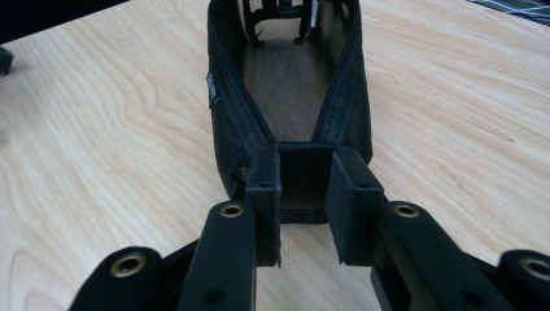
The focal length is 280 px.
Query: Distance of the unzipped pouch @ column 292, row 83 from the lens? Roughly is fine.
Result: 24 centimeters
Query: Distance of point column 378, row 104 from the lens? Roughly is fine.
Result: 23 centimeters
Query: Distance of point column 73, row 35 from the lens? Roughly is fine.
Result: 30 centimeters
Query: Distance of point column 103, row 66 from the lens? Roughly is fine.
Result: 26 centimeters
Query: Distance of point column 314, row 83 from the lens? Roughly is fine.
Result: 24 centimeters
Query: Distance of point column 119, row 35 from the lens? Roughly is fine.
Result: 30 centimeters
